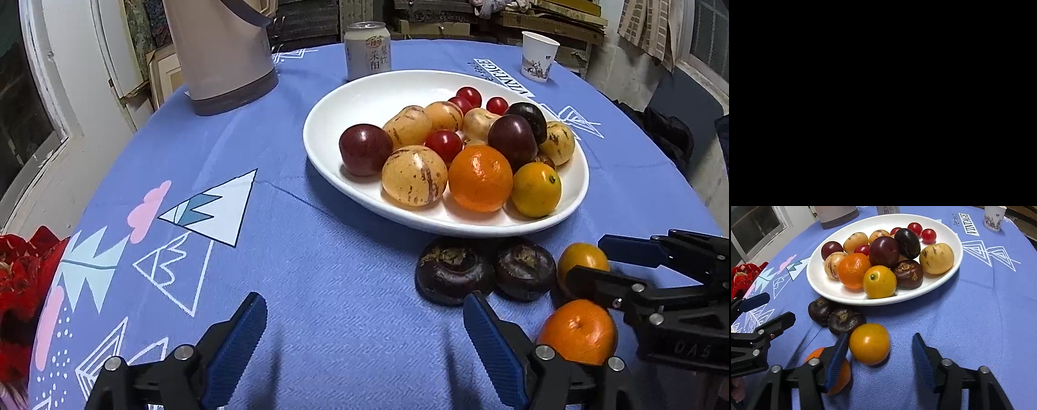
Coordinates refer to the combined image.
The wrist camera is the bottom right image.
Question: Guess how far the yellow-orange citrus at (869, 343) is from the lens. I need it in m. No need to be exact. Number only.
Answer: 0.11

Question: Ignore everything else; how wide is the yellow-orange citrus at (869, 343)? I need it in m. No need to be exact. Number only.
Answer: 0.04

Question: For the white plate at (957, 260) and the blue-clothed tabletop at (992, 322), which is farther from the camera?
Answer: white plate

